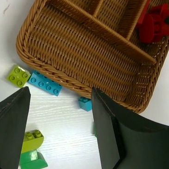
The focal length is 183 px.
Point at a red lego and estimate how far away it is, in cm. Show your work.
Position in the image: (155, 27)
Opposite edges: (156, 41), (162, 4)
Apparent size = sqrt((162 - 156)^2 + (41 - 4)^2) = 37 px
True size ≈ 8.3 cm
Depth = focal length * true size / apparent size = 183 * 8.3 / 37 = 41.1 cm
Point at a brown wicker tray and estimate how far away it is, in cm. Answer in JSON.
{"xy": [80, 46], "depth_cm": 37.4}
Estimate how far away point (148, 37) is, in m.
0.405
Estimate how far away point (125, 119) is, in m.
0.081
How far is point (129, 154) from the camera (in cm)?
6.3
